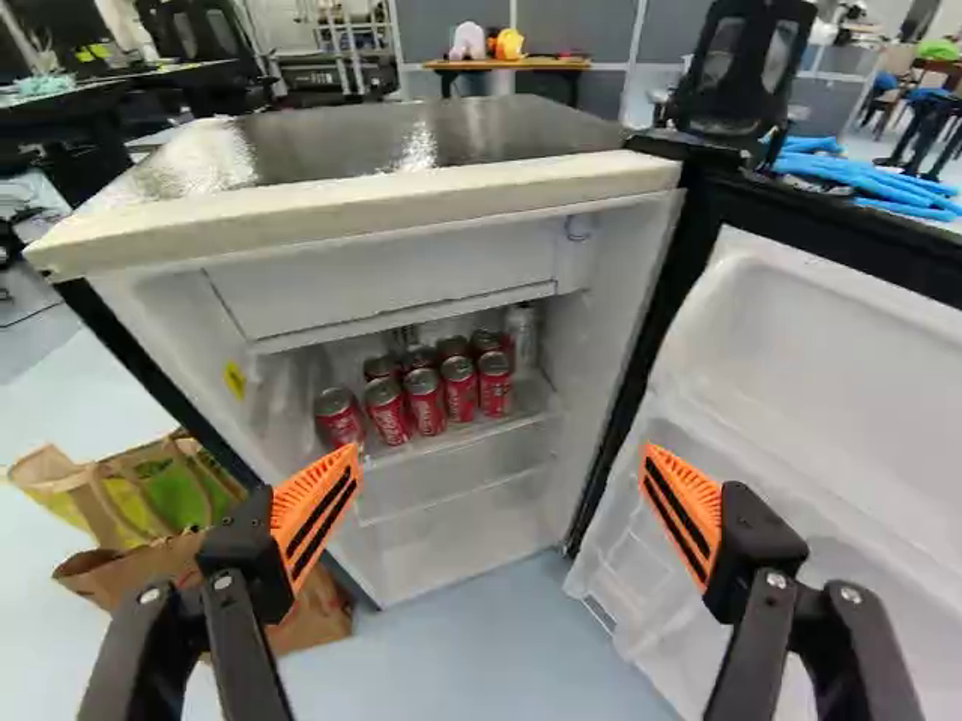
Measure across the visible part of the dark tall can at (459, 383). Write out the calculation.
True span ≈ 10.9 cm
Opposite edges: (455, 356), (465, 421)
Span in the image = √((465 - 455)² + (421 - 356)²) = 66 px
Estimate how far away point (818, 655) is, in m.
0.10
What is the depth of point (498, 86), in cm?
249.2
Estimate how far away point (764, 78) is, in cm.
129.4
